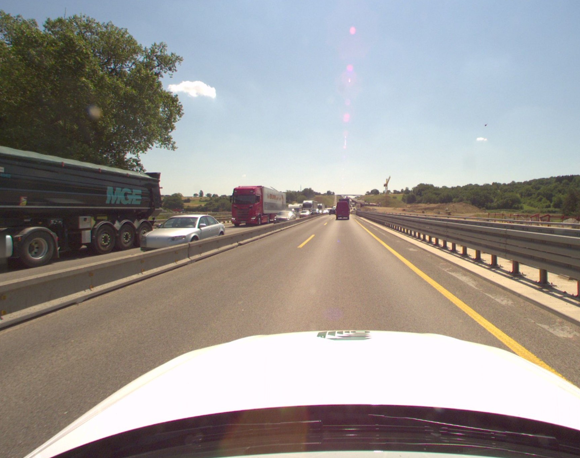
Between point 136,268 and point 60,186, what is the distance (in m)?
5.53

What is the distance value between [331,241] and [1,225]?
11.4 metres

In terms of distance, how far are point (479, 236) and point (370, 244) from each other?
6.42m

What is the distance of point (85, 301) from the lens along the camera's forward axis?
629cm

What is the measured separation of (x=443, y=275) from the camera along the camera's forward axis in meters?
7.01

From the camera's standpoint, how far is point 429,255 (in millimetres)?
10186

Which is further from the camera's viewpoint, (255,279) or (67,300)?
(255,279)

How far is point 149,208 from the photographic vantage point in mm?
16085

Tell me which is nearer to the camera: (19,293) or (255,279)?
(19,293)

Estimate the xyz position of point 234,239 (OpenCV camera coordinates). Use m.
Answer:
(-2.19, 0.40, 14.37)

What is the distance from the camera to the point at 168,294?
6586 mm

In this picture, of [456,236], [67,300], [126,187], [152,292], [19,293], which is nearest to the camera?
[19,293]

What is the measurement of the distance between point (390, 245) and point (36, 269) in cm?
1162

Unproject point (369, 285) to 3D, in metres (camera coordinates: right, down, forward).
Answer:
(1.65, 1.12, 6.44)

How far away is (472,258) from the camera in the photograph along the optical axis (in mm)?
8724

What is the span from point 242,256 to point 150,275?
3.72m

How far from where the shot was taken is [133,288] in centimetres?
715

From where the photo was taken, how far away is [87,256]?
13005mm

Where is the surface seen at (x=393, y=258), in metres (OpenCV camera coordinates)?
(3.27, 0.92, 9.72)

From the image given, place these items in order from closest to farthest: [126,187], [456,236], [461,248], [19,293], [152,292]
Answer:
[19,293] → [152,292] → [456,236] → [461,248] → [126,187]

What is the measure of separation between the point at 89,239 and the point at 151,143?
85.7 ft

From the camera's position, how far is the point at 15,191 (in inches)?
391

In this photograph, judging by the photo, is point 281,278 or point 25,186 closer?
point 281,278
